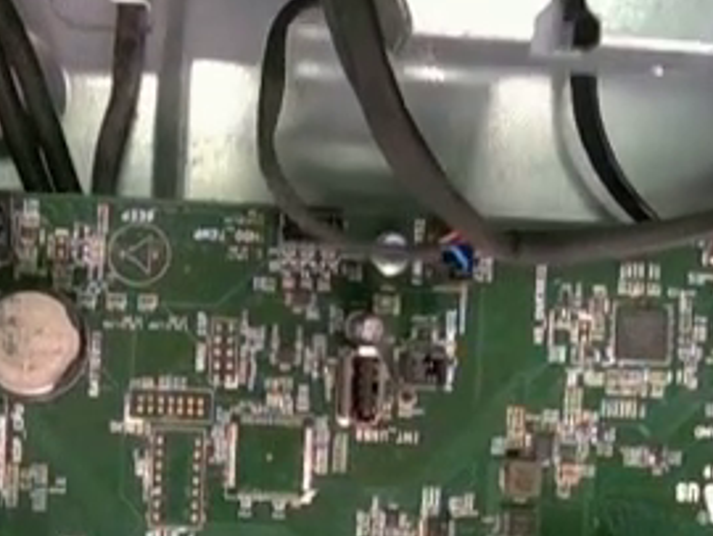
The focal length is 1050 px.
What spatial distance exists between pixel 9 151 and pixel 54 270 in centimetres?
3.0

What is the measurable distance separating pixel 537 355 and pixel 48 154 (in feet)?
0.359

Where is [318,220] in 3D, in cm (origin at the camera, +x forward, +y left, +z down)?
(20.6, 0.8, -0.9)

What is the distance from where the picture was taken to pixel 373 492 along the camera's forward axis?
0.209 metres

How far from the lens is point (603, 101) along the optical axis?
0.776 feet

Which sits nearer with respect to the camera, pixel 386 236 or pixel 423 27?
pixel 423 27

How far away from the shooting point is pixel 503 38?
13.6 centimetres

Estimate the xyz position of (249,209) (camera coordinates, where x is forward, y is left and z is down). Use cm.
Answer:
(21.1, 2.2, -1.1)

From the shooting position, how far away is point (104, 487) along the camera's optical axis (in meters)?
0.202

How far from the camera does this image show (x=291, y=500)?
0.207m

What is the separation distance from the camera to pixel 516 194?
233 mm

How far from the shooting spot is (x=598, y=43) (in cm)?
13.7

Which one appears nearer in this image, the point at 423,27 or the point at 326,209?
the point at 423,27

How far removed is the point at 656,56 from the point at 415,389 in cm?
9.1

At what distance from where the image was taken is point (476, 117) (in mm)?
234

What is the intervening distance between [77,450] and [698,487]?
12.6cm

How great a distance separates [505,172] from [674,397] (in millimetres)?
59

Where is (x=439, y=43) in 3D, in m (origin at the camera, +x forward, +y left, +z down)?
(0.138, -0.010, -0.028)

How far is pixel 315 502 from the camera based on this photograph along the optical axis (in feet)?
0.681
